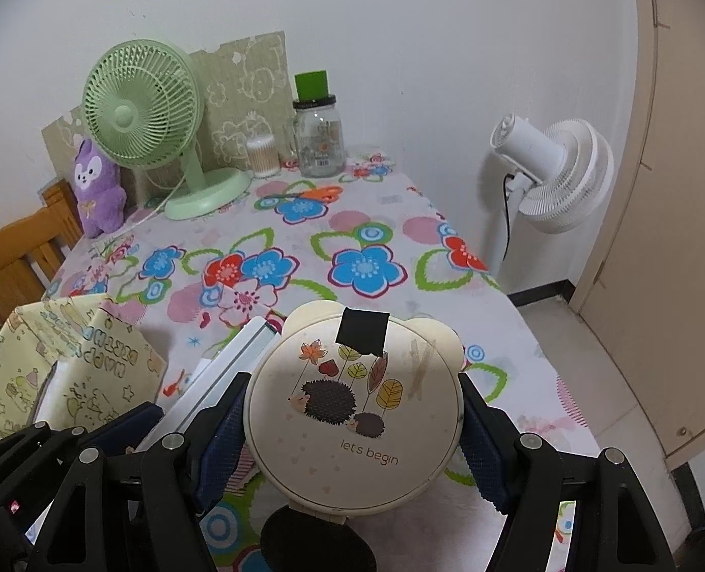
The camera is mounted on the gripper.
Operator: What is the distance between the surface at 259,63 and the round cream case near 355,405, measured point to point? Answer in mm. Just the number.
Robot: 628
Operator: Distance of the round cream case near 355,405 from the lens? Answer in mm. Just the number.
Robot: 95
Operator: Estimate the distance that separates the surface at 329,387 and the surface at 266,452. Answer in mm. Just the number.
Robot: 30
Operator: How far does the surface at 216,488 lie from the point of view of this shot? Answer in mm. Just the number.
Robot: 68
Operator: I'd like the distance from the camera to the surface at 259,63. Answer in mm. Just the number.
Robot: 473
